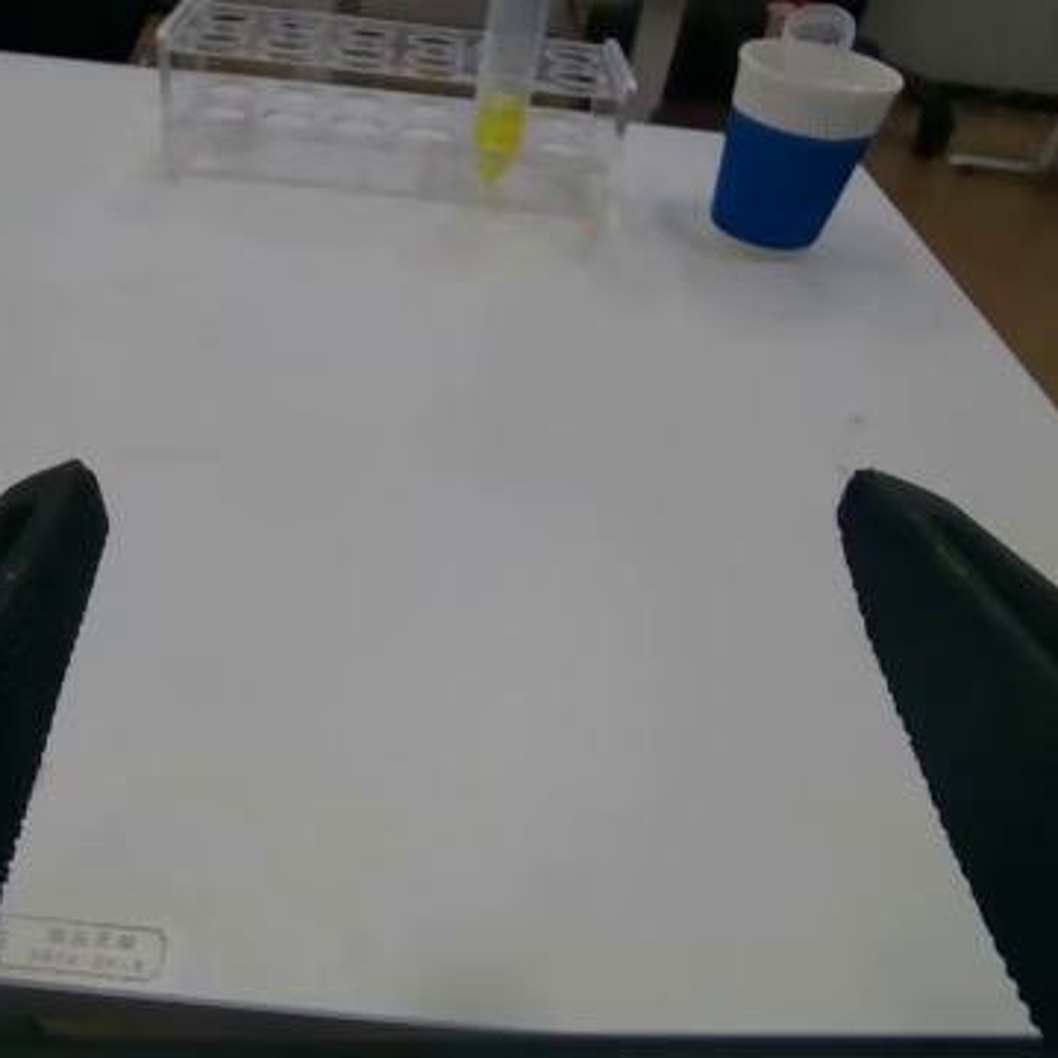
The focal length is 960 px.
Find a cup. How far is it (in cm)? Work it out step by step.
Location: (815, 92)
Edge pixels: (728, 134), (858, 159)
Span in the image = sqrt((858 - 728)^2 + (159 - 134)^2) = 132 px
Actual span: about 6.3 cm
Depth = focal length * actual span / span in the image = 960 * 6.3 / 132 = 45.8 cm
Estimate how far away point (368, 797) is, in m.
0.251
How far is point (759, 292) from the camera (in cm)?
47.5
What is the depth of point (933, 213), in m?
2.443
